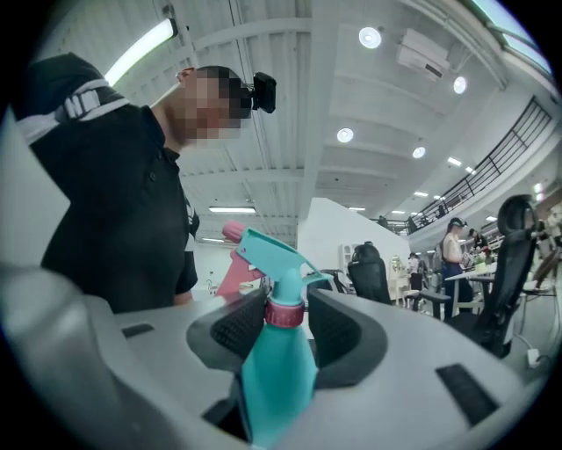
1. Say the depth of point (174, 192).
~10.9 inches
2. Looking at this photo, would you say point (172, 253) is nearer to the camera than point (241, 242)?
nope
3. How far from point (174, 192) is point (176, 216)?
~2.4 inches
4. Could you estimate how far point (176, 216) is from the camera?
~11.0 inches
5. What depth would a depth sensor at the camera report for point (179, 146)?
~10.0 inches
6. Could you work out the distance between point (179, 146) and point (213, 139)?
~4.1 inches
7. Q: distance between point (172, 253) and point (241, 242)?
~10.3 inches
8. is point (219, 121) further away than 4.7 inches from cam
yep
